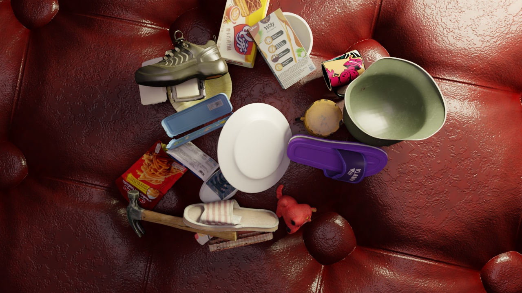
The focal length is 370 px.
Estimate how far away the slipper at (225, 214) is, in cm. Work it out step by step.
Opposite edges: (182, 216), (278, 218)
True size parallel to the image plane ≈ 25.8 cm
Size in pixels = sqrt((278 - 182)^2 + (218 - 216)^2) = 96 px
Distance from the camera = focal length * true size / size in pixels = 370 * 25.8 / 96 = 99.4 cm
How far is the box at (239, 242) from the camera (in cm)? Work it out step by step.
Opposite edges: (208, 245), (272, 233)
True size parallel to the image plane ≈ 18.4 cm
Size in pixels = sqrt((272 - 208)^2 + (245 - 233)^2) = 65 px
Distance from the camera = focal length * true size / size in pixels = 370 * 18.4 / 65 = 104.7 cm
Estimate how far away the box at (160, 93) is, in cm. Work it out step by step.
Opposite edges: (138, 85), (205, 85)
True size parallel to the image plane ≈ 18.4 cm
Size in pixels = 205 - 138 = 67 px
Distance from the camera = focal length * true size / size in pixels = 370 * 18.4 / 67 = 101.6 cm
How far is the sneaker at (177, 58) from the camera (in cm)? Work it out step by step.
Opposite edges: (134, 78), (225, 61)
True size parallel to the image plane ≈ 23.7 cm
Size in pixels = sqrt((225 - 134)^2 + (78 - 61)^2) = 93 px
Distance from the camera = focal length * true size / size in pixels = 370 * 23.7 / 93 = 94.3 cm
